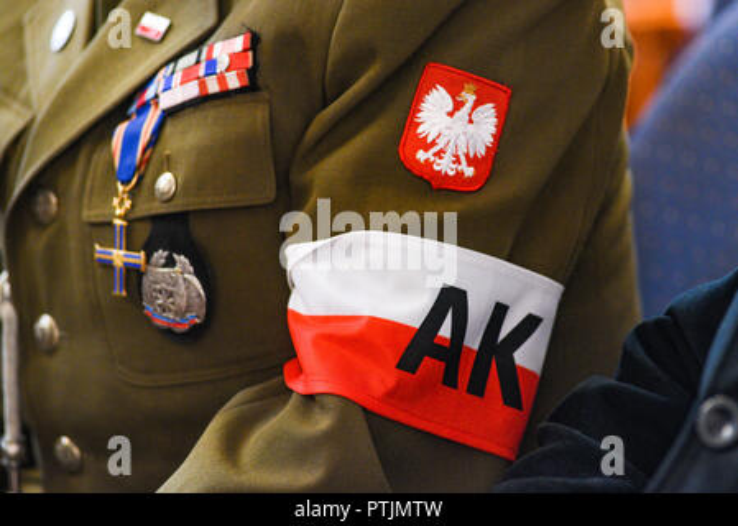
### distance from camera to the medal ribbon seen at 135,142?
Looks like 877 mm.

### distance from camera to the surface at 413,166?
Looks like 813 mm.

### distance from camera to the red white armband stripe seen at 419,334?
Looks like 802 mm.

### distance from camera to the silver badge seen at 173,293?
Looks like 864 mm.

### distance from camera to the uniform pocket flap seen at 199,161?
Looks like 850 mm.

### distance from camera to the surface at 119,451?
Looks like 916 mm.

